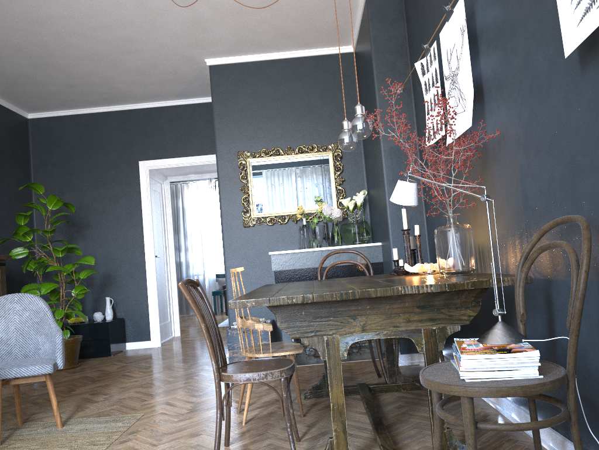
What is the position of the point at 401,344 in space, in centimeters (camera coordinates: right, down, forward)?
(79, 86, 402)

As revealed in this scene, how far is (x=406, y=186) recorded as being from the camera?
206 cm

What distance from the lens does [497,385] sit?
1460 mm

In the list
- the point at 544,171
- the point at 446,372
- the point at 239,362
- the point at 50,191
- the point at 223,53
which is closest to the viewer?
the point at 446,372

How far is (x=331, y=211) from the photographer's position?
483 cm

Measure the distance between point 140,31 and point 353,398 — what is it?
3.57 meters

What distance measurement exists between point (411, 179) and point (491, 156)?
1.54m

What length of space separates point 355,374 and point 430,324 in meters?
1.90

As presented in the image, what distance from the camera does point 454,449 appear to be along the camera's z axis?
2.03 m

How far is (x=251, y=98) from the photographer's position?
5290mm

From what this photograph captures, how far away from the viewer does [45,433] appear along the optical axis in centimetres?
297

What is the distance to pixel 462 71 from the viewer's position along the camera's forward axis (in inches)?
102

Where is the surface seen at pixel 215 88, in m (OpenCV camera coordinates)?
(-0.86, -1.48, 5.30)

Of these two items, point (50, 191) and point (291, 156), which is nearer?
point (291, 156)

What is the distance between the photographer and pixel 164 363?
5029mm

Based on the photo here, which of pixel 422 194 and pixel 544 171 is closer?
pixel 544 171

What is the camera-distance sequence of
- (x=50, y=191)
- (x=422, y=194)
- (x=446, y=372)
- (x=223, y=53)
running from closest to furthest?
(x=446, y=372), (x=422, y=194), (x=223, y=53), (x=50, y=191)

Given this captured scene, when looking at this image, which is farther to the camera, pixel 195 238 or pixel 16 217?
pixel 195 238

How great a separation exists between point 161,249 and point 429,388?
5.84 metres

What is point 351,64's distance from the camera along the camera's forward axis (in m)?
5.29

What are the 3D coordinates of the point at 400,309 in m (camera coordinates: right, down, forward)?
(0.40, 0.30, 2.06)

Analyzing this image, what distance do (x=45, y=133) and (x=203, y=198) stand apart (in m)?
4.64

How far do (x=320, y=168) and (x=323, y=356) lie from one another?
11.0 ft
